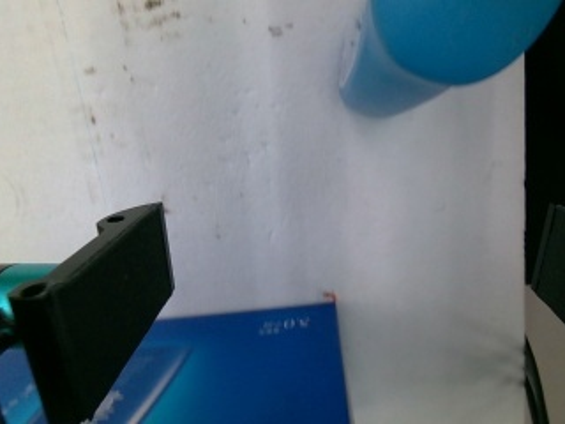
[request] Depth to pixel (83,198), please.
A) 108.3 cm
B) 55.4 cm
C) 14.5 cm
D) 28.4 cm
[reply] D) 28.4 cm
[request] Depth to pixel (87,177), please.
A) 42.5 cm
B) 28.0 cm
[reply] B) 28.0 cm
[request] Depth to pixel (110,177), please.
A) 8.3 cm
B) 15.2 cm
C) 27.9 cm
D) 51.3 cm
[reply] C) 27.9 cm
